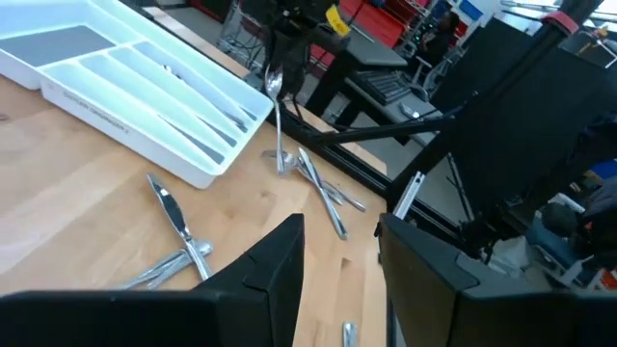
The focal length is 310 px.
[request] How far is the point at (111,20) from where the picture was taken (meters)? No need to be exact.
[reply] That's 0.58 m.
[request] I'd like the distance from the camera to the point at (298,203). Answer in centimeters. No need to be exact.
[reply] 56 cm or so.
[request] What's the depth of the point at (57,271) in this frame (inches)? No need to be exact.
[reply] Somewhere near 12 in.
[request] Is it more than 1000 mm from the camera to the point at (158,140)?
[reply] Nope
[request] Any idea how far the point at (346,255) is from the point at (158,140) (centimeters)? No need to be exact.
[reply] They're about 35 cm apart.
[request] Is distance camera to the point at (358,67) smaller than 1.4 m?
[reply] Yep
